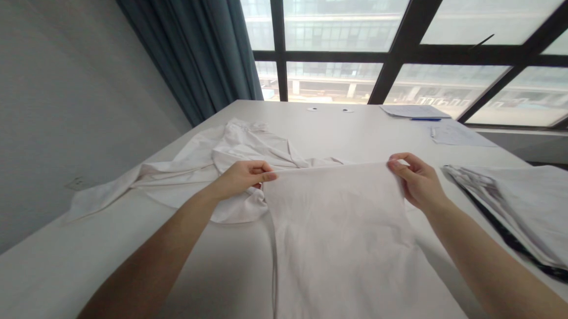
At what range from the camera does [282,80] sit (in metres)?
1.266

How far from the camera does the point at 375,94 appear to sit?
1.189 m

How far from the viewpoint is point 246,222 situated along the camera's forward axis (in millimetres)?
324

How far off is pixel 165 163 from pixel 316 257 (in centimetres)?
50.5

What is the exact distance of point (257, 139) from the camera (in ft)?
1.926

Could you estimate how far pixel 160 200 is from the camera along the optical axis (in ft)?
1.228

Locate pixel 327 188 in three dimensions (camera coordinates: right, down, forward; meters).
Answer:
(0.077, 0.068, 0.257)

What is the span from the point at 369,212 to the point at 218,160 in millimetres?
412

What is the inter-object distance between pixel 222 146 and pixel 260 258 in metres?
0.423

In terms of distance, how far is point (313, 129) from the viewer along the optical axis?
660mm

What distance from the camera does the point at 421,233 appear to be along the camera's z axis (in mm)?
255

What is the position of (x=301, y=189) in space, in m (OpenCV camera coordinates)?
(0.032, 0.071, 0.266)

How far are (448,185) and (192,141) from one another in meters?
0.819

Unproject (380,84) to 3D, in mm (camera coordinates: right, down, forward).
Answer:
(734, -752, 1123)

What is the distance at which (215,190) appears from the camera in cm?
24.5

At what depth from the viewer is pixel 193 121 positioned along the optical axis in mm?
1404

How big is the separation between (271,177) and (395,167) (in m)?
0.213
